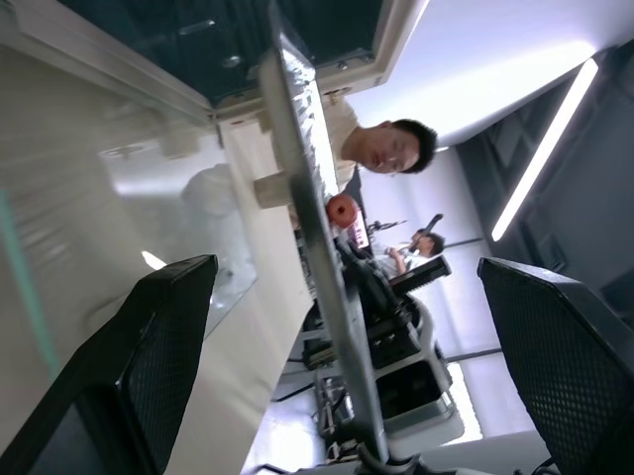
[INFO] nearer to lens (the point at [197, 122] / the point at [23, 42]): point at [23, 42]
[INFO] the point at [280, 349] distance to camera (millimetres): 452
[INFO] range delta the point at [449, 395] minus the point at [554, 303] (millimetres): 166
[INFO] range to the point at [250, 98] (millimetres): 373
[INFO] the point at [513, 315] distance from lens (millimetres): 84
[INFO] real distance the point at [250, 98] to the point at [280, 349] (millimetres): 275
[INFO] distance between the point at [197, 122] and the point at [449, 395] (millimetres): 292
